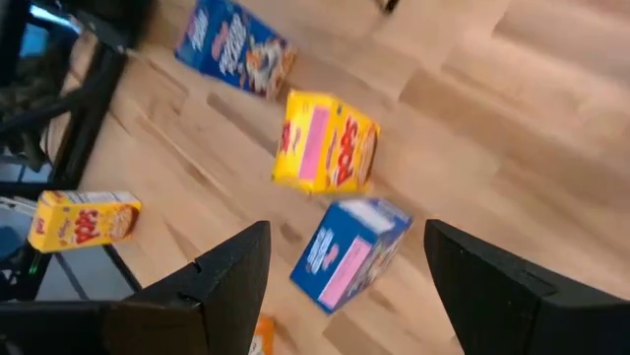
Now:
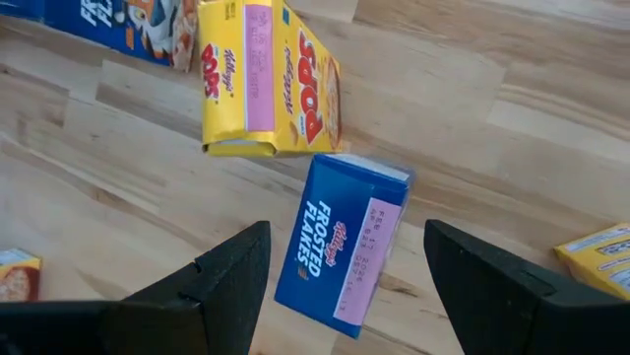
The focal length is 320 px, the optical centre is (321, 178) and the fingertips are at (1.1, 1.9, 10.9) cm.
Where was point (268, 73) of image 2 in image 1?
[318, 146]
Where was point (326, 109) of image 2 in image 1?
[358, 163]
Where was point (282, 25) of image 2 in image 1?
[335, 116]
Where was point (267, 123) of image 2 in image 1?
[310, 175]
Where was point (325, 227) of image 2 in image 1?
[327, 244]
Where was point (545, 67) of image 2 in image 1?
[529, 172]
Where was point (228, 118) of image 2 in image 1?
[290, 166]
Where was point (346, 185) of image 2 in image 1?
[345, 224]
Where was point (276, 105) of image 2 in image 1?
[318, 165]
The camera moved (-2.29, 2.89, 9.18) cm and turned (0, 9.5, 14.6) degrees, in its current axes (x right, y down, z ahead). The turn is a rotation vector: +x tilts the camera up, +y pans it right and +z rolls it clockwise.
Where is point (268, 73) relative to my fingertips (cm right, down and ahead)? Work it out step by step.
Same point in image 1: (318, 146)
Lens distortion: small
Corrected for the turn = (318, 146) rotated by (0, -9.5, -14.6) degrees = (257, 154)
Shift in y = 154 - 73 = 81 px
Pixels from centre = 154 - 178 = -24 px
Depth = (focal length × move down - pixels from centre × move ahead) / shift = (320 × 2.89 - (-24) × 9.18) / 81 = (924.8 - (-220.32)) / 81 = 1145.12 / 81 = 14.1 cm
Right of the camera = (x - centre x) × depth / focal length = (268 - 321) × 14.1 / 320 = -2.3 cm
Down from the camera = (y - centre y) × depth / focal length = (73 - 178) × 14.1 / 320 = -4.6 cm
From the fingertips = (right, down, depth) - fingertips = (-2.3, -4.6, 14.1) - (1.1, 1.9, 10.9) = (-3.4, -6.5, 3.2) cm
Between the fingers? no
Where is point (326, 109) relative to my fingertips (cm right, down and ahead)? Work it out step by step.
Same point in image 1: (358, 163)
Lens distortion: small
Corrected for the turn = (358, 163) rotated by (0, -9.5, -14.6) degrees = (300, 161)
Shift in y = 161 - 109 = 52 px
Pixels from centre = 161 - 178 = -17 px
Depth = (focal length × move down - pixels from centre × move ahead) / shift = (320 × 2.89 - (-17) × 9.18) / 52 = (924.8 - (-156.06)) / 52 = 1080.86 / 52 = 20.8 cm
Right of the camera = (x - centre x) × depth / focal length = (326 - 321) × 20.8 / 320 = 0.3 cm
Down from the camera = (y - centre y) × depth / focal length = (109 - 178) × 20.8 / 320 = -4.5 cm
From the fingertips = (right, down, depth) - fingertips = (0.3, -4.5, 20.8) - (1.1, 1.9, 10.9) = (-0.8, -6.4, 9.9) cm
Between the fingers? no
